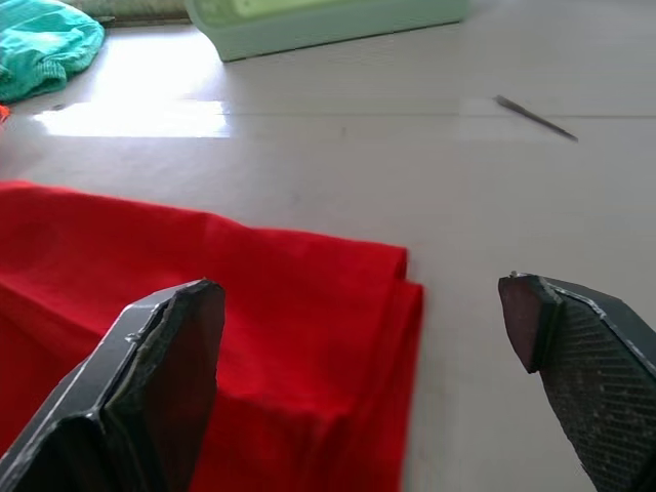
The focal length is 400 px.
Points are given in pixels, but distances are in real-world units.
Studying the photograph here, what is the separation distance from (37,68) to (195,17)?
165 millimetres

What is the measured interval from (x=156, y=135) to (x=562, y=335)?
0.300 m

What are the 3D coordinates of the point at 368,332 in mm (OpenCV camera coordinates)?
(15, 33, 146)

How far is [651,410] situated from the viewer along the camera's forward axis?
0.187 ft

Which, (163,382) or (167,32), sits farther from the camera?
(167,32)

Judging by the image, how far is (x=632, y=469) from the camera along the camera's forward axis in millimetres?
61

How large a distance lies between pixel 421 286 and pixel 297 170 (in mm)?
117

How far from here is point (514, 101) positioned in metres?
0.259

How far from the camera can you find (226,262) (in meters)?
0.179

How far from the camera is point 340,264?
0.168 meters

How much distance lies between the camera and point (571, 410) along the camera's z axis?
0.076 m

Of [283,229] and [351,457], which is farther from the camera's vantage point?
[283,229]

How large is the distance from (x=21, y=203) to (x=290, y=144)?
0.160 m

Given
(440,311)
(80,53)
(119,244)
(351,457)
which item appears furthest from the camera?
(80,53)

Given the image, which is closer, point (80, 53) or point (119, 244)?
point (119, 244)

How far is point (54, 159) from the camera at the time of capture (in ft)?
0.966

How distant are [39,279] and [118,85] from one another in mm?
256

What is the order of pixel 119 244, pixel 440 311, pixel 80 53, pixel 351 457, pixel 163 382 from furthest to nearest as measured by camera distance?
pixel 80 53 > pixel 119 244 > pixel 440 311 > pixel 351 457 > pixel 163 382

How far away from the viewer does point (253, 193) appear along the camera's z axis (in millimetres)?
232

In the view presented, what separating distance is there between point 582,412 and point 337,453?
70mm

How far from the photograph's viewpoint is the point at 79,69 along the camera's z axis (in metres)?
0.408

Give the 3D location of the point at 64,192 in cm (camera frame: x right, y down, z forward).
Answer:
(-14.8, -2.8, 22.4)

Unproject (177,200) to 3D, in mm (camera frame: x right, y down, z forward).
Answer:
(-88, -25, 236)
